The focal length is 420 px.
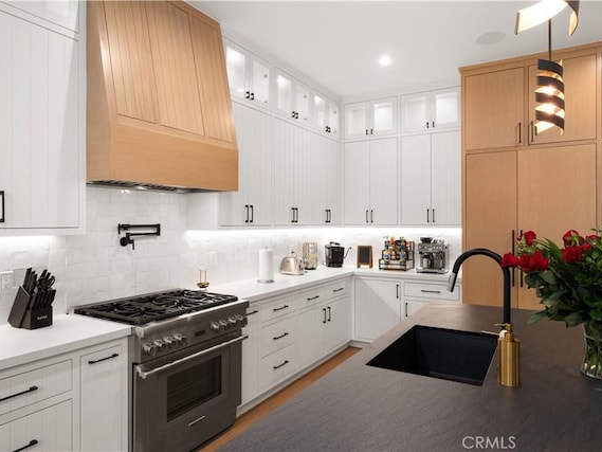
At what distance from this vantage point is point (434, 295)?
4.40 m

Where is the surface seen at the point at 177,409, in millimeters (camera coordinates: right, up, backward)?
(-733, -1084, -2477)

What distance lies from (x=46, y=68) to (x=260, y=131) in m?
1.85

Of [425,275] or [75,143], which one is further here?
[425,275]

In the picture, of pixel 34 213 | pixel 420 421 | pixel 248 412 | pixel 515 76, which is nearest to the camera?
pixel 420 421

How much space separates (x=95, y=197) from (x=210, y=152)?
79 centimetres

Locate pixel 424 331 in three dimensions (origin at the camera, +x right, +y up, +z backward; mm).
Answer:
(616, -526, -2076)

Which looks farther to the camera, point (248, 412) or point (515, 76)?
point (515, 76)

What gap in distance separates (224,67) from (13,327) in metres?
2.21

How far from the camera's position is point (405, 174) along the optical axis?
4.85 m

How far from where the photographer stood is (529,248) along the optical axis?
1366mm

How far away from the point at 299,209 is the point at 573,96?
8.84 feet

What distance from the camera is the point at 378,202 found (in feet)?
16.4

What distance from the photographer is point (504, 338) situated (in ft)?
4.26

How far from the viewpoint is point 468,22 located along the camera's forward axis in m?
3.23

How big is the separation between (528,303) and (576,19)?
2904 mm

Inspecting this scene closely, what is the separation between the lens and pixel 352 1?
291cm

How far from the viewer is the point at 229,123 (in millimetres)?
3164

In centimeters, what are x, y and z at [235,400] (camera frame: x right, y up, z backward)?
(-46, -122, -292)

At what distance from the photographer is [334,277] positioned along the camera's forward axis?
4335 mm

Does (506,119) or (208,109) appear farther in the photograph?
(506,119)

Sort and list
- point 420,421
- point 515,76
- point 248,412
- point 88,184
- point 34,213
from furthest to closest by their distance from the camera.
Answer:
point 515,76 → point 248,412 → point 88,184 → point 34,213 → point 420,421

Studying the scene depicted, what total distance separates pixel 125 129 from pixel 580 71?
3761mm
